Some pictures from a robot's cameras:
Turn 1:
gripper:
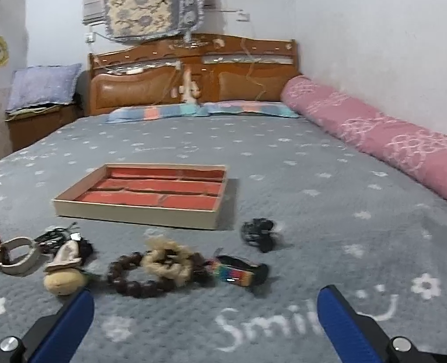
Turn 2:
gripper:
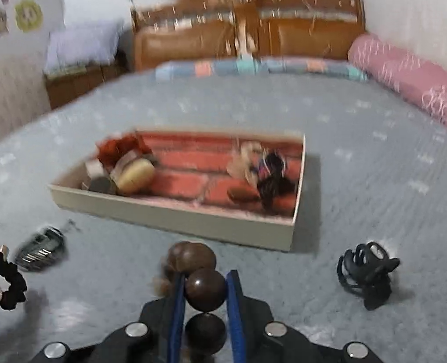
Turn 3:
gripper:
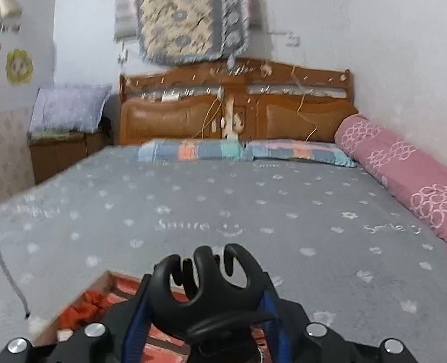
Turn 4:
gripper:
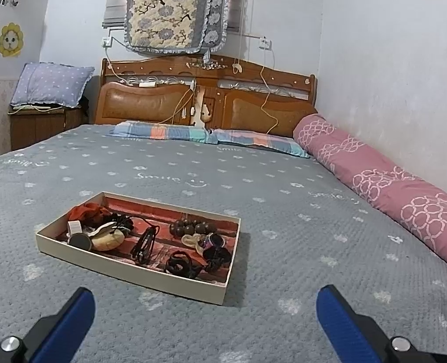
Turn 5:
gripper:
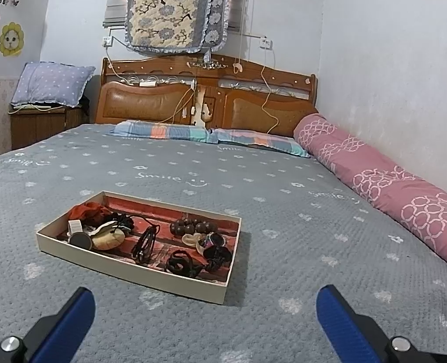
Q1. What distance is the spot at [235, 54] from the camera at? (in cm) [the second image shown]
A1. 177.9

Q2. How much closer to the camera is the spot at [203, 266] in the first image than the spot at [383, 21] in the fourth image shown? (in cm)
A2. 80.8

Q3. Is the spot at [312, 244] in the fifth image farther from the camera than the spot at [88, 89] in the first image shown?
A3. Nope

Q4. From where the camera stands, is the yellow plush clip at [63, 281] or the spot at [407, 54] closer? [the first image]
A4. yellow plush clip at [63, 281]

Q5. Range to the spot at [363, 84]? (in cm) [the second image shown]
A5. 119.5

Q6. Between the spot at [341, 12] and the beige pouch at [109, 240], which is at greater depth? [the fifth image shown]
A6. spot at [341, 12]

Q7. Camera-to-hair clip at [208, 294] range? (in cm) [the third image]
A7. 9.2

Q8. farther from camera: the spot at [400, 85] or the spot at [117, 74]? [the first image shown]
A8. spot at [117, 74]

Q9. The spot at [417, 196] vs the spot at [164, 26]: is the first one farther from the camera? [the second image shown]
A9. Nope

